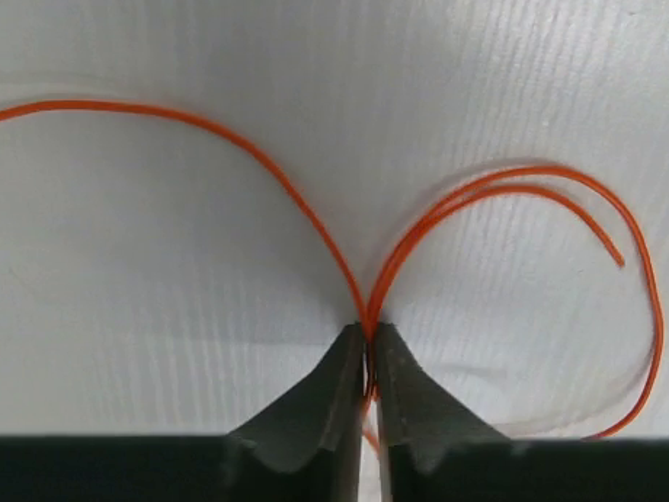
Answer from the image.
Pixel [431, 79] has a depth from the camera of 0.12 m.
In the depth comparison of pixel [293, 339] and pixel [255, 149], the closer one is pixel [255, 149].
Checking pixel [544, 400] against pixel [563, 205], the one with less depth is pixel [563, 205].
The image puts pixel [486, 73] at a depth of 0.12 m.
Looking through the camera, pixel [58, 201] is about 0.13 m away.
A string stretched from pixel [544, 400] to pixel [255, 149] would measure 0.11 m.
